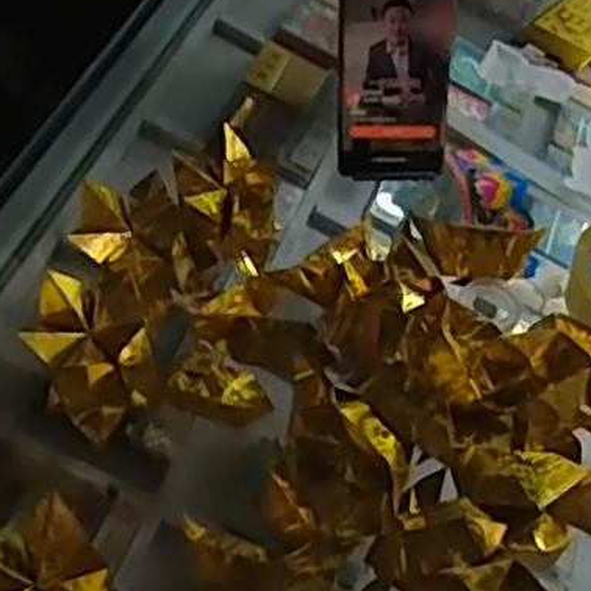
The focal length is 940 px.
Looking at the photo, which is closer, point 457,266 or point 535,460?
point 535,460

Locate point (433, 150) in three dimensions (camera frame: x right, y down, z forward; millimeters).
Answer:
(97, -101, 653)

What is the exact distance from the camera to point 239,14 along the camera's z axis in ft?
2.67

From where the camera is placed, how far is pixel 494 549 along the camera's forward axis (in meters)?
0.48

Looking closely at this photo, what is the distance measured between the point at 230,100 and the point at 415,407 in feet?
1.18

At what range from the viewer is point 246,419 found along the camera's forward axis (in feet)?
1.81

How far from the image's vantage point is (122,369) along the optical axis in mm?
532

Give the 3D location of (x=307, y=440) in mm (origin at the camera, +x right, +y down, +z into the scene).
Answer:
(7, 80, 526)

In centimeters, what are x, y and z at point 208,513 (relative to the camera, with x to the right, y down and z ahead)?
(-5.3, 13.5, 59.7)

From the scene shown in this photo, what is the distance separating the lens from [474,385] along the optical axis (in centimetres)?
52.6

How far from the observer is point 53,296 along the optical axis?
0.53 m

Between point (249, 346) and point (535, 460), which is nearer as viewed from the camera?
point (535, 460)

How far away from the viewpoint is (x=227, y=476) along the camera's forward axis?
0.60 meters

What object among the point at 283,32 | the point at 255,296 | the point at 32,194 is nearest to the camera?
the point at 255,296

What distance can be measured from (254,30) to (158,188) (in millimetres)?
289

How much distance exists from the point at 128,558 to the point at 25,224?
249 millimetres

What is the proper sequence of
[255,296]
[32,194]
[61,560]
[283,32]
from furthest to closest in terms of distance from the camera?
[283,32] > [32,194] > [255,296] > [61,560]

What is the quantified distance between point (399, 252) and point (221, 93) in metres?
0.25

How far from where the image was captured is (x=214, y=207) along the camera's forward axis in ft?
1.90

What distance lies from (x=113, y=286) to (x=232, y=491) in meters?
0.15

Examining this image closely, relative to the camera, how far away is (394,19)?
0.60 metres

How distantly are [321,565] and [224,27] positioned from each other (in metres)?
0.49

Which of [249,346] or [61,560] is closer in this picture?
[61,560]
